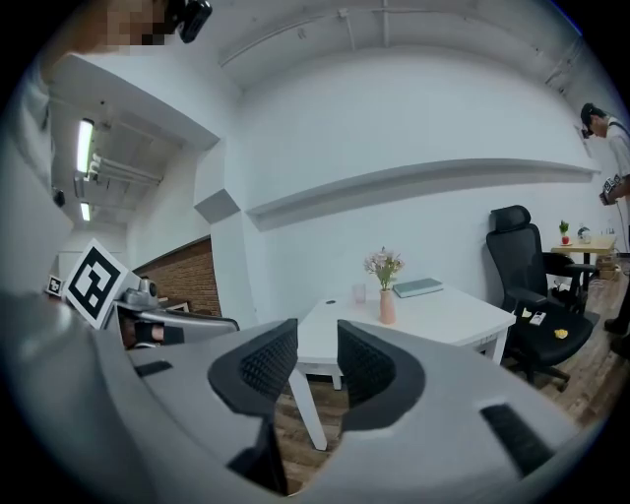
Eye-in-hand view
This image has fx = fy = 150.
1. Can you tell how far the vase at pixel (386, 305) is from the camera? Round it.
50 centimetres.
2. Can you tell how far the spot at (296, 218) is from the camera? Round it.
110 centimetres.
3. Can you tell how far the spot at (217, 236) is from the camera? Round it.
112 centimetres.
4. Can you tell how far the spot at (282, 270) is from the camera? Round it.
113 centimetres.
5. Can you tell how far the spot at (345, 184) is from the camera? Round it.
92 centimetres.
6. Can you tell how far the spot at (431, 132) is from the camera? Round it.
67 centimetres.
